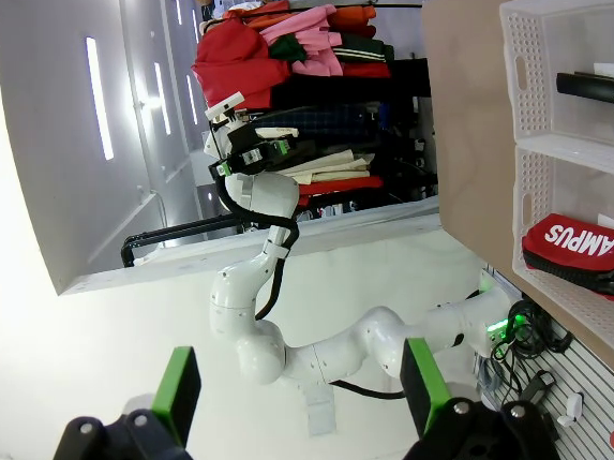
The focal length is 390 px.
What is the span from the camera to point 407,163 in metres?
2.752

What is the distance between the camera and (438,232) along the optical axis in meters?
2.056

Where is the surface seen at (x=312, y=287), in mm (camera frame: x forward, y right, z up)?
(2036, 29, -304)

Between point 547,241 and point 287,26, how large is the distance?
1.528m

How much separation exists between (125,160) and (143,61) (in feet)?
5.004

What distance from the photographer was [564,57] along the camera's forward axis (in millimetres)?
439

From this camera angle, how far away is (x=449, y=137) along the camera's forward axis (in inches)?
34.25

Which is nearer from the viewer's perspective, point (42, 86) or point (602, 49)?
point (602, 49)

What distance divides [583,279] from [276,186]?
0.556 meters

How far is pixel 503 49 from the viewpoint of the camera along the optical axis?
58.1 centimetres

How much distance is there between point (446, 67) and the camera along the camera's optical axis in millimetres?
800

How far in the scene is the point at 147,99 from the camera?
4.062m

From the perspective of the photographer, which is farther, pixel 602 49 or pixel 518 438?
pixel 602 49

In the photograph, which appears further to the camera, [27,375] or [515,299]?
[27,375]

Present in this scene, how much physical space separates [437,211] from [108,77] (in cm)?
299.2

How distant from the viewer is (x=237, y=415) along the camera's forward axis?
2.212 m

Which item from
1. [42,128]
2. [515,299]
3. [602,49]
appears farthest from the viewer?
[42,128]

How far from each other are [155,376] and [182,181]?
3.520m

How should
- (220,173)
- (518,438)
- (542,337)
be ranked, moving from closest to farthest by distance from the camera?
(518,438) < (220,173) < (542,337)

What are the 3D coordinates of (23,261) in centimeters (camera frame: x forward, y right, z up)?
(174.0, -156.2, -16.4)

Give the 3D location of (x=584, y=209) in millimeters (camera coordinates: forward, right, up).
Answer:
(476, 413, 32)

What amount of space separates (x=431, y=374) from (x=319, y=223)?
88.96 inches

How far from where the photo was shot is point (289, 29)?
5.315 ft
